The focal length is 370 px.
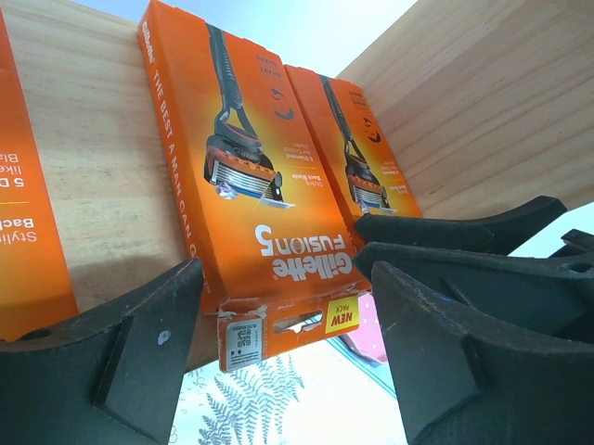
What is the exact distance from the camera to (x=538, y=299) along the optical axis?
140 mm

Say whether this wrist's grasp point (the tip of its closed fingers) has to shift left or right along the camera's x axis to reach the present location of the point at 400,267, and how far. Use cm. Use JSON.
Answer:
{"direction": "right", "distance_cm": 4.7}

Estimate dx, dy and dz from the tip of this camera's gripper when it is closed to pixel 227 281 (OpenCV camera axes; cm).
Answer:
(-2.5, 0.5, 0.3)

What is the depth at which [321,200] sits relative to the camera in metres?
0.222

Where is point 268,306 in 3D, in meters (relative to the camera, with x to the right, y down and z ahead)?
(-0.010, 0.037, 0.168)

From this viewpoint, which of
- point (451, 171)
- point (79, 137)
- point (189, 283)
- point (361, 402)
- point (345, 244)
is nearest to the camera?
point (189, 283)

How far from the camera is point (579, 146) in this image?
0.769ft

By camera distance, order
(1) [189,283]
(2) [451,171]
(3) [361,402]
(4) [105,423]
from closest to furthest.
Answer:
(4) [105,423] < (1) [189,283] < (2) [451,171] < (3) [361,402]

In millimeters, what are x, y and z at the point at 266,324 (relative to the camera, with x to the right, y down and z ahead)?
(-11, 46, 171)

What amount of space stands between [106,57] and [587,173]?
299 millimetres

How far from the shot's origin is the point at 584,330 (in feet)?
0.440

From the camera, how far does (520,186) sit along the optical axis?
25.9 cm

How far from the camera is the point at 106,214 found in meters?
0.155

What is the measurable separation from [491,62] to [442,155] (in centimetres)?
7.3

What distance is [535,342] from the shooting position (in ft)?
0.223

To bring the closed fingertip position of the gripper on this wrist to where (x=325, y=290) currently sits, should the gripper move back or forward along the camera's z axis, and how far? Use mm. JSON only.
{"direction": "forward", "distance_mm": 40}

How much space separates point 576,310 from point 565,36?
0.196 m

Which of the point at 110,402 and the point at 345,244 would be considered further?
the point at 345,244

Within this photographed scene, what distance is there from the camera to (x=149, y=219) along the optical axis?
16.8 cm

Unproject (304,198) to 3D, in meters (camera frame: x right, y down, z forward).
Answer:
(0.009, -0.016, 0.213)

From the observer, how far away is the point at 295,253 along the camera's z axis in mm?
190

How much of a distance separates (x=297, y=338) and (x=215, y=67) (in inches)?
6.31

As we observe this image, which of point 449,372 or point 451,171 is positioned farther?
point 451,171

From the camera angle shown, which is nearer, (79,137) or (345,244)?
(79,137)

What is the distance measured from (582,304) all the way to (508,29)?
21.1cm

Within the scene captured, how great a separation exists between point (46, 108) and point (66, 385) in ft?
0.465

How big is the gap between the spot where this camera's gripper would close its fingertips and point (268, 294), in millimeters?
21
